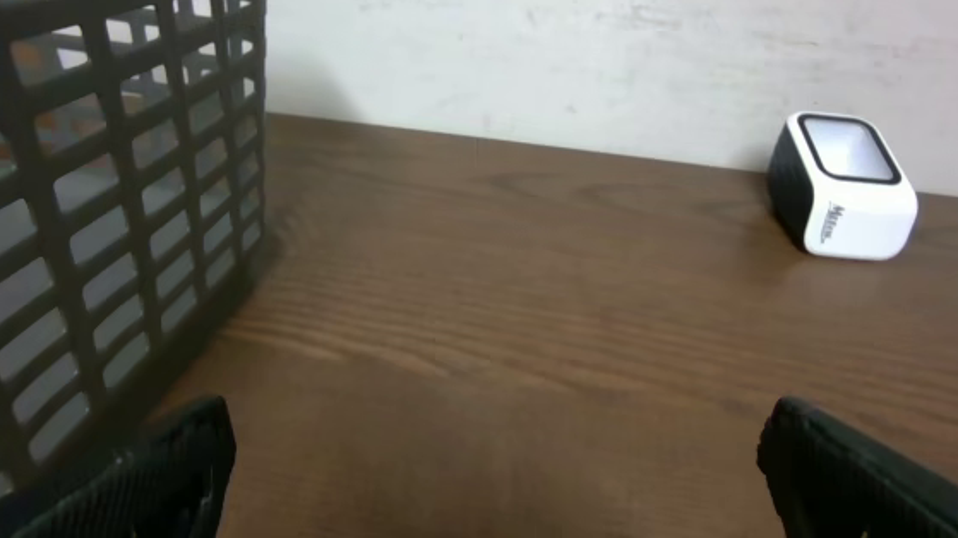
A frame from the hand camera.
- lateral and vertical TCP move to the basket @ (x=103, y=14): 5.1 inches left / 2.2 inches up
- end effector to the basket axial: 5.0 inches
